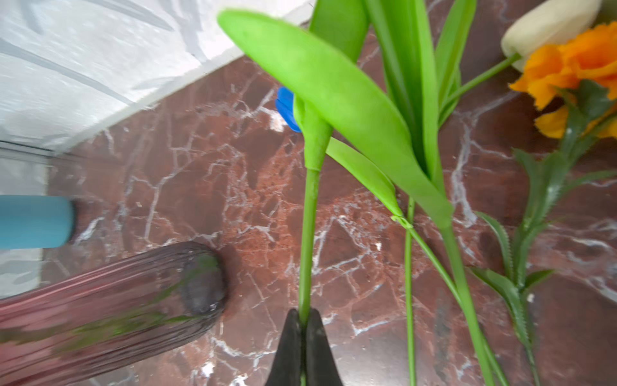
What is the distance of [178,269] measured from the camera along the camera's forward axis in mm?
229

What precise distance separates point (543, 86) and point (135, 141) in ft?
1.653

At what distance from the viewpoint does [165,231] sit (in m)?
0.325

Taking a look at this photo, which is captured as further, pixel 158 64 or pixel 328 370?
pixel 158 64

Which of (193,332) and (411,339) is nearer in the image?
(411,339)

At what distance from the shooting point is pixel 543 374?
0.144m

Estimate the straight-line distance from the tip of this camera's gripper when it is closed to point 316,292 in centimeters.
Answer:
13.0

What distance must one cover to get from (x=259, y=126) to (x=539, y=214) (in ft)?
0.843

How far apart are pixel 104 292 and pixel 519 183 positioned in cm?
33.9

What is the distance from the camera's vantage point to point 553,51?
121 millimetres

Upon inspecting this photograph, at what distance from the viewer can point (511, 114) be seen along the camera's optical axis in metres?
0.163

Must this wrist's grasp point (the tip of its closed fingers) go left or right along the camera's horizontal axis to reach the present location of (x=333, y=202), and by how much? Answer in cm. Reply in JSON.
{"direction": "right", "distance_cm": 3.3}

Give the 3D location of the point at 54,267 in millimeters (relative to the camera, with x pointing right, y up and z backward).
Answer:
(-551, -152, -483)

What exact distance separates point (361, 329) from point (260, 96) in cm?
26.2

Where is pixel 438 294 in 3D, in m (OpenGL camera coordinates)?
(0.110, -0.075, -0.173)

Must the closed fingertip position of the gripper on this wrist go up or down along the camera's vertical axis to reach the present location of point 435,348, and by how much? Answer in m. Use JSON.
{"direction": "down", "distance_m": 0.063}

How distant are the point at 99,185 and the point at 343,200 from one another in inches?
19.06

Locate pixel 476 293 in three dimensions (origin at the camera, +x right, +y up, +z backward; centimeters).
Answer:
(13.3, -7.0, -16.3)

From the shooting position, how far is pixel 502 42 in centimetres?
16.0

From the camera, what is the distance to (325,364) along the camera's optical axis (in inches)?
2.51

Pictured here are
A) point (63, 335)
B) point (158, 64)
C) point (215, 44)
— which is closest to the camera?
point (63, 335)

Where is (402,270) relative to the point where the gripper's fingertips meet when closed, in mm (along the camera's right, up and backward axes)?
(89, -10, -91)

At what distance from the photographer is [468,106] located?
6.91 inches

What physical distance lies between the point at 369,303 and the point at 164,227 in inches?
11.89

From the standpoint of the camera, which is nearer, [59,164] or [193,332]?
[193,332]

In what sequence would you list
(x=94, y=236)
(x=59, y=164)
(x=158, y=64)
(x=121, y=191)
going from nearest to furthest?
(x=158, y=64)
(x=121, y=191)
(x=94, y=236)
(x=59, y=164)

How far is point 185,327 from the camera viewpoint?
21.0 centimetres
